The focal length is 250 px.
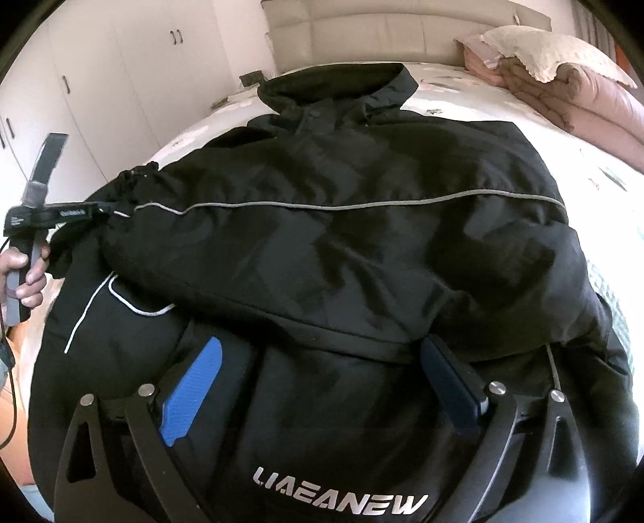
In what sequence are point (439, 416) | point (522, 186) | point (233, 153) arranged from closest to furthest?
point (439, 416) < point (522, 186) < point (233, 153)

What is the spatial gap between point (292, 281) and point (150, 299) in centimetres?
11.1

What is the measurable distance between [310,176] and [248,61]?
1.908 meters

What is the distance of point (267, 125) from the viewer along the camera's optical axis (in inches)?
11.28

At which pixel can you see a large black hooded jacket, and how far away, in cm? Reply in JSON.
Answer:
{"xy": [342, 250], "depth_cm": 13.8}

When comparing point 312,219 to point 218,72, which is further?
point 218,72

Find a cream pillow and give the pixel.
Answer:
(547,52)

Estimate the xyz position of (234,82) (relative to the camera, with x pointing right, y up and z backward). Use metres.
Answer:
(-0.669, 1.404, -1.408)

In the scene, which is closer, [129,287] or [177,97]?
[129,287]

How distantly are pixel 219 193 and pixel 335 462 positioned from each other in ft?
0.664

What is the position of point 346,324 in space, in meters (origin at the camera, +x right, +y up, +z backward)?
(0.011, -0.027, -0.111)

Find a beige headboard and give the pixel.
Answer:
[382, 31]

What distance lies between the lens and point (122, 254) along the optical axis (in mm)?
157

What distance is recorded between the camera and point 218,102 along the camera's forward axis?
4.400 ft

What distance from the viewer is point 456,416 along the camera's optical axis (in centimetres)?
6.5

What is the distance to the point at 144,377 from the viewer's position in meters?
0.109

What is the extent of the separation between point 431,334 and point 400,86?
36.4 centimetres

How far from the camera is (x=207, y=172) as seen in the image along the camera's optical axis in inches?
8.43

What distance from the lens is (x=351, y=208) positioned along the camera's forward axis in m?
0.156

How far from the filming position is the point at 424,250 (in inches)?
5.04
